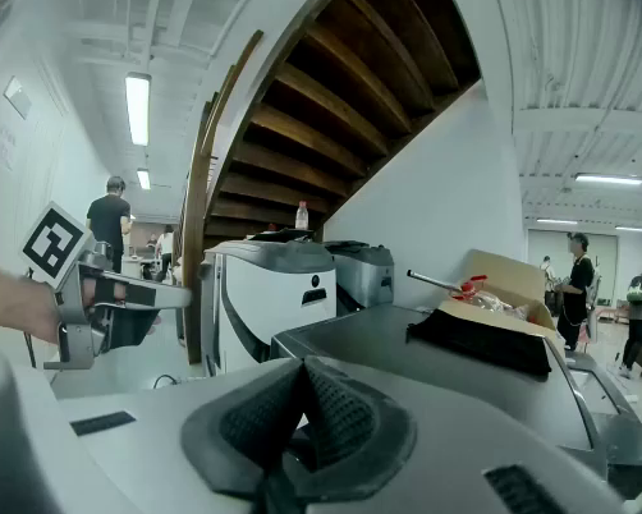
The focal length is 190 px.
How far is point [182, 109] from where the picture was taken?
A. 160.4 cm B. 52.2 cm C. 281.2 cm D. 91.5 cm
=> A.
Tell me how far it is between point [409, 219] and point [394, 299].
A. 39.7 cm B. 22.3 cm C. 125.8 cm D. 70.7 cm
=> D.
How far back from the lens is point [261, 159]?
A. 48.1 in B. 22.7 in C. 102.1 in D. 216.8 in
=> A.
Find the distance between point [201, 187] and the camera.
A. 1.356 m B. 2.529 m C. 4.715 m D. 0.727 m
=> A.
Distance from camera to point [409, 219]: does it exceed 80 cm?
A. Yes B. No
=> A.
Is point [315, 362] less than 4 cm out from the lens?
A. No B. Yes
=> A.
